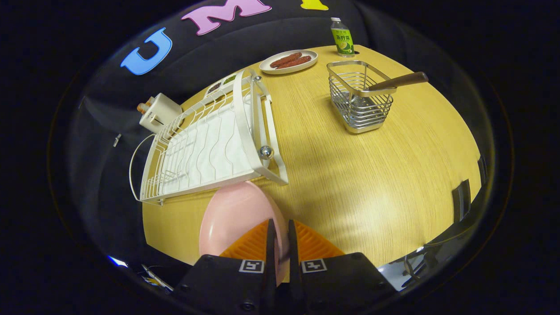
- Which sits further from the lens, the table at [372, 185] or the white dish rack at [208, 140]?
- The white dish rack
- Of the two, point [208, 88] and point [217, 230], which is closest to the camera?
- Point [217, 230]
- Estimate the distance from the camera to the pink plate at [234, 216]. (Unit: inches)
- About 8 inches
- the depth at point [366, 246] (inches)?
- About 5 inches
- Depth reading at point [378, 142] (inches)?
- About 7 inches
